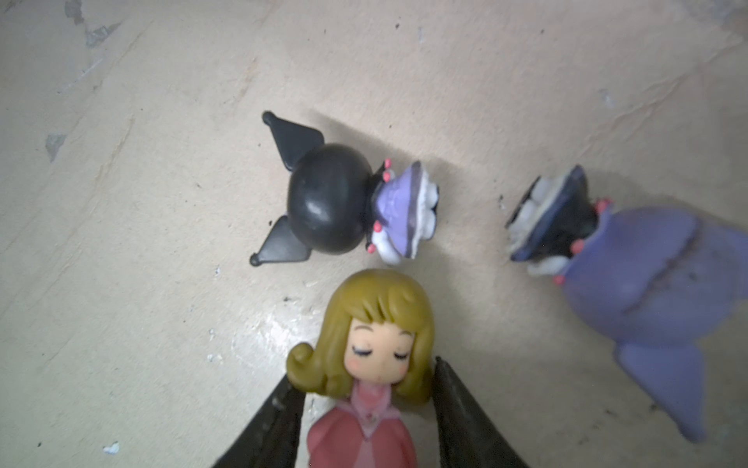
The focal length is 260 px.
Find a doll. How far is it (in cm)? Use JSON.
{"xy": [370, 359], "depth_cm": 7.6}
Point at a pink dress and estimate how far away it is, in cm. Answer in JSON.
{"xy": [359, 436], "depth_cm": 7.7}
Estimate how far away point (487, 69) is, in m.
0.110
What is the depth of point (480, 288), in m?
0.100
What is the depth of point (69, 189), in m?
0.155
